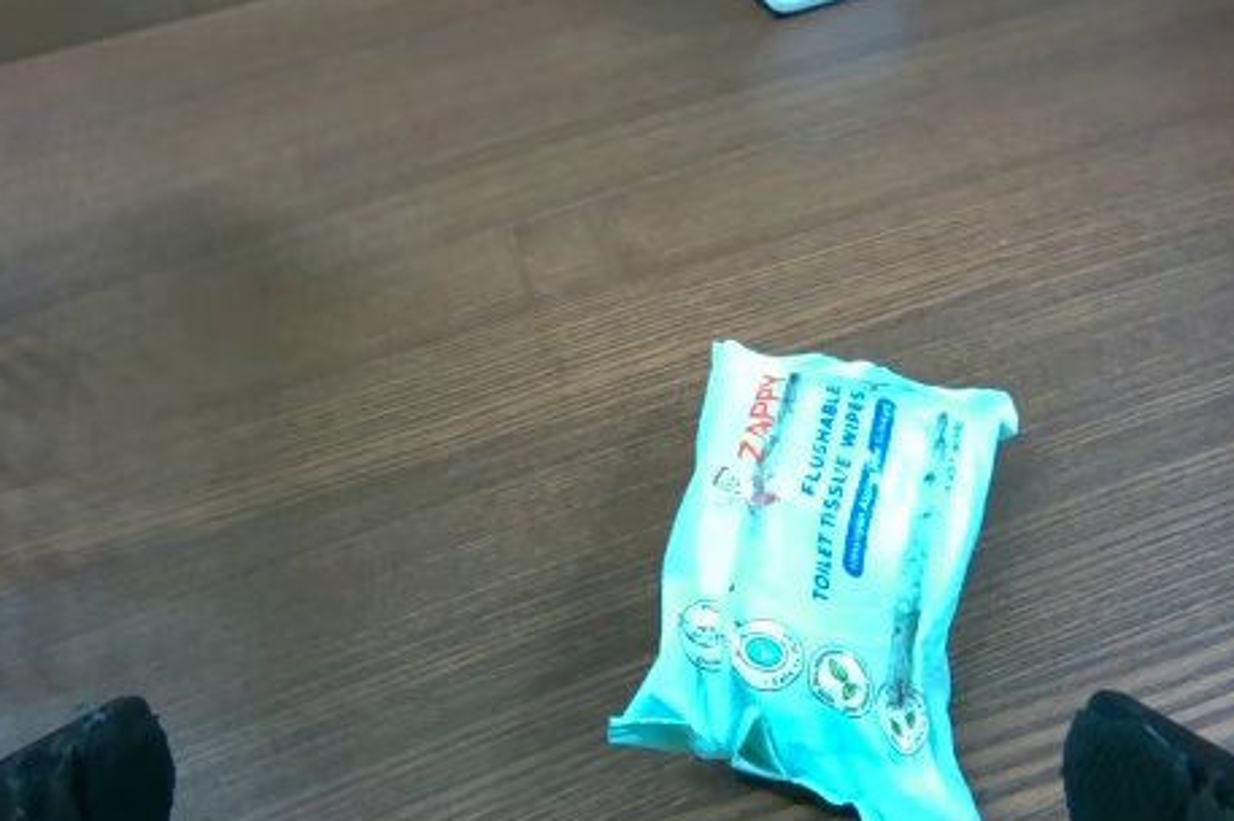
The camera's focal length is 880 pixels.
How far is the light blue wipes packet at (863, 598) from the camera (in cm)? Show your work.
Actual size: about 9.2 cm
Opposite edges: (811, 788), (922, 388)
Apparent size = sqrt((922 - 811)^2 + (788 - 388)^2) = 415 px
Depth = focal length * actual size / apparent size = 880 * 9.2 / 415 = 19.5 cm
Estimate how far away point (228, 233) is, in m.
0.35
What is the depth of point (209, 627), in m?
0.23
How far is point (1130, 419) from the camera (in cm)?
24.2
